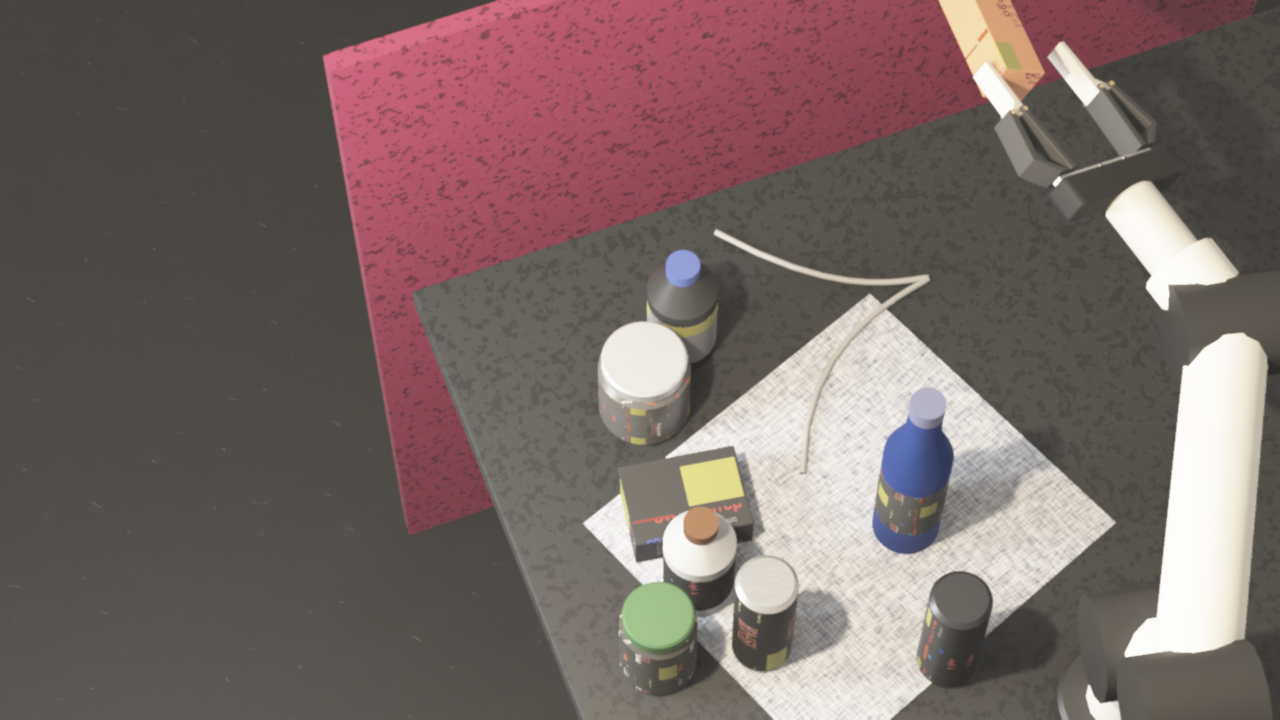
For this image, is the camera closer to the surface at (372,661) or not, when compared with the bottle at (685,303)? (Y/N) N.
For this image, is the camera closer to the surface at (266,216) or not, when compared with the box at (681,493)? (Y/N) N.
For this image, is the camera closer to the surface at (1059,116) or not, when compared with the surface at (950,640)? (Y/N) N.
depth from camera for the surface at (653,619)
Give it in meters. Approx. 2.35 meters.
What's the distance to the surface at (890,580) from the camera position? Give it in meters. Approx. 2.48 meters.
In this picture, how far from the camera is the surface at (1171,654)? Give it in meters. Approx. 2.16 meters.
